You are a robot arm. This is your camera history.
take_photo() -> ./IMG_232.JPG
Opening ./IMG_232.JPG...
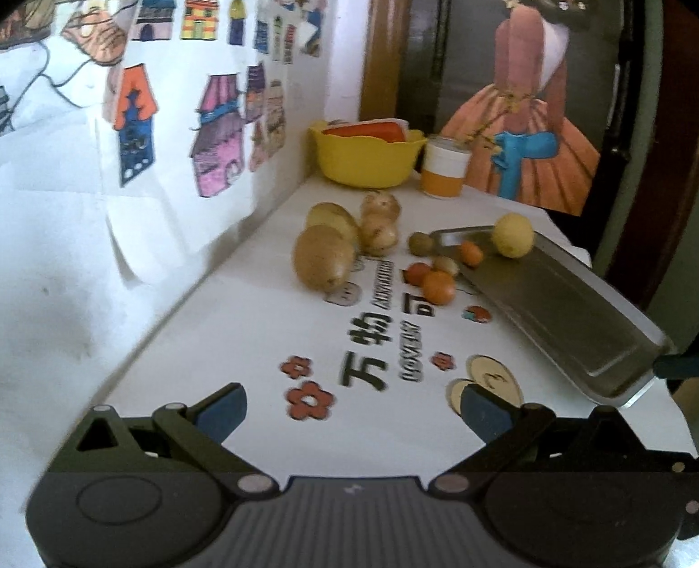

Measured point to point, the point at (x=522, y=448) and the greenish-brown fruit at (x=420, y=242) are 31.7 cm apart.
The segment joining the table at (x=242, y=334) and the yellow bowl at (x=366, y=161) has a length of 36.3 cm.
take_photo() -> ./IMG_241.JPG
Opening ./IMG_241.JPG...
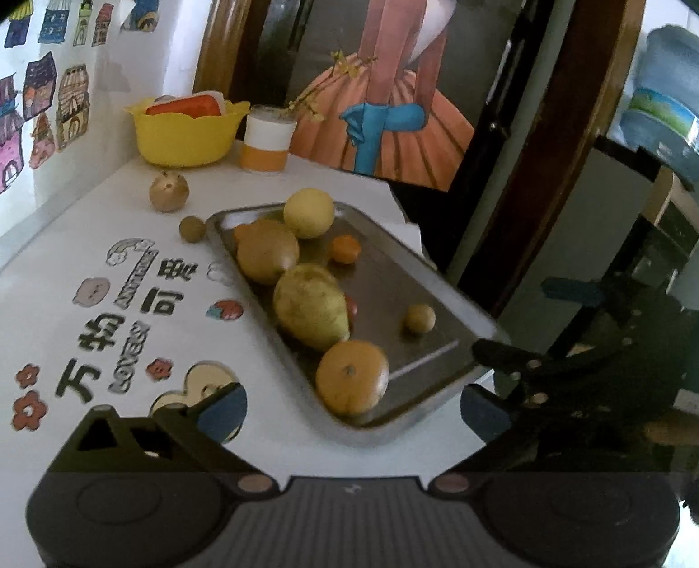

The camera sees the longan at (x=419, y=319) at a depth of 28.0 cm.
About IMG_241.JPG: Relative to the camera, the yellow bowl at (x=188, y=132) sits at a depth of 40.4 cm.
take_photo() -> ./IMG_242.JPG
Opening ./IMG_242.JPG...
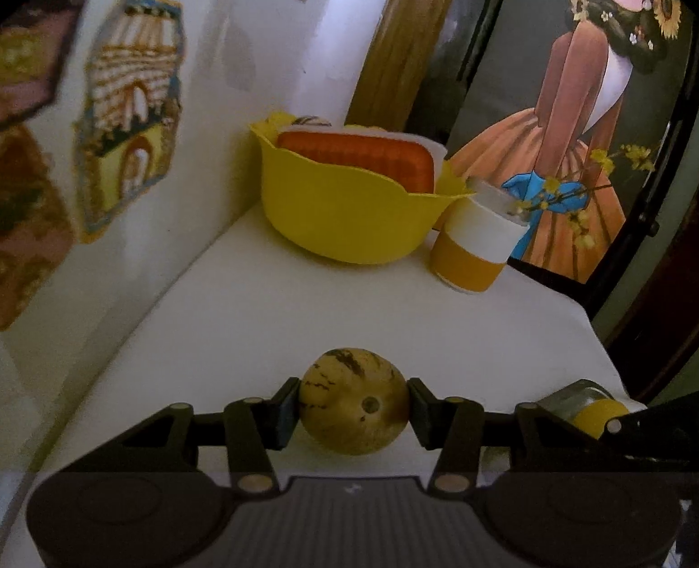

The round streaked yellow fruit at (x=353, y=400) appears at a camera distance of 12.0 cm.
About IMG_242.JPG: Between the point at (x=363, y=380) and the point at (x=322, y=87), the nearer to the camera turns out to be the point at (x=363, y=380).
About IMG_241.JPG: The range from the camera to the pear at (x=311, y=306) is 22.8 cm.
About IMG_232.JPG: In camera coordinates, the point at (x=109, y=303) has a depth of 18.1 cm.
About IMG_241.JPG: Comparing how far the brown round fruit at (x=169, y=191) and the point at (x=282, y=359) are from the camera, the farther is the brown round fruit at (x=169, y=191).
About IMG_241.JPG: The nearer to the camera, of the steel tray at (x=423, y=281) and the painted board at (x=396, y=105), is the steel tray.
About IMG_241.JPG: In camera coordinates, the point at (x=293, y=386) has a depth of 21.9 cm.
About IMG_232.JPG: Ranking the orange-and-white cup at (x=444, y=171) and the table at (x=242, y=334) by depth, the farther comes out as the orange-and-white cup.
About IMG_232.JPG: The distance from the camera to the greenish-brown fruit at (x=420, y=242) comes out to 37.0 cm.
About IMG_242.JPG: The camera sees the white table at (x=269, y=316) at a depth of 22.6 cm.
